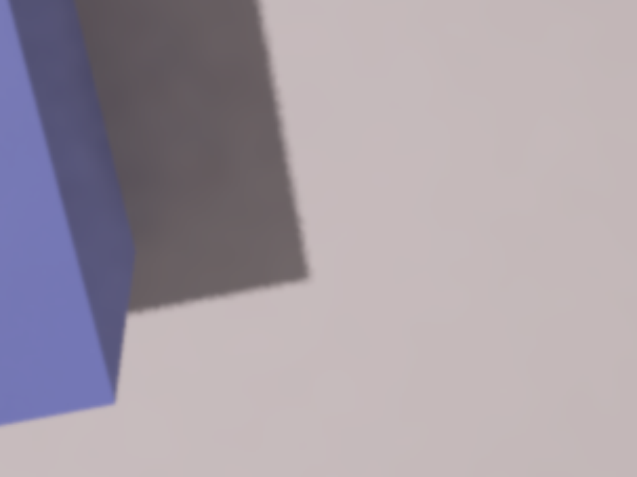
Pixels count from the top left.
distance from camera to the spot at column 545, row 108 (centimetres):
13.9
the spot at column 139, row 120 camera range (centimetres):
13.3
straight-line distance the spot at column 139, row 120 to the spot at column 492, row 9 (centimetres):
4.6
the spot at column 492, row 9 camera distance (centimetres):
13.4
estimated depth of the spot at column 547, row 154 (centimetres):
14.1
